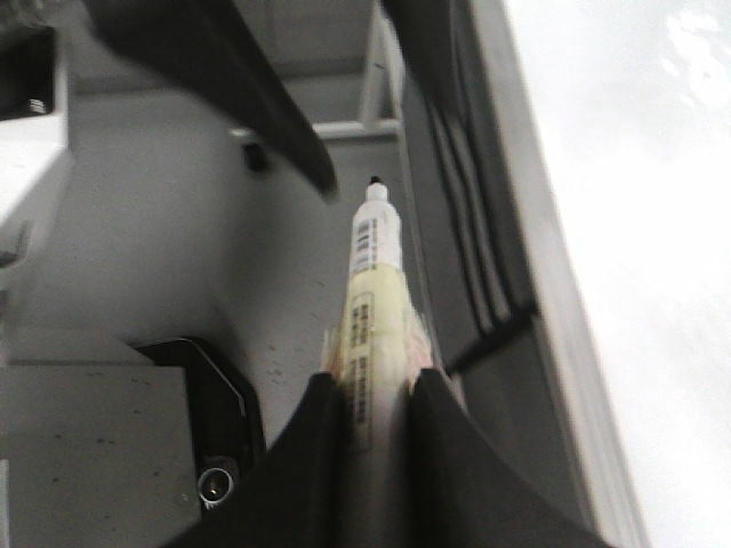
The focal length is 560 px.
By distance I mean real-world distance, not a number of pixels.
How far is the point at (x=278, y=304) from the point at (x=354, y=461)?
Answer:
103.3 centimetres
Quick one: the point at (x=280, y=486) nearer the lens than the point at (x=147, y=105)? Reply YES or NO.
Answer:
YES
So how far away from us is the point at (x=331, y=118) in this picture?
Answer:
122.9 centimetres
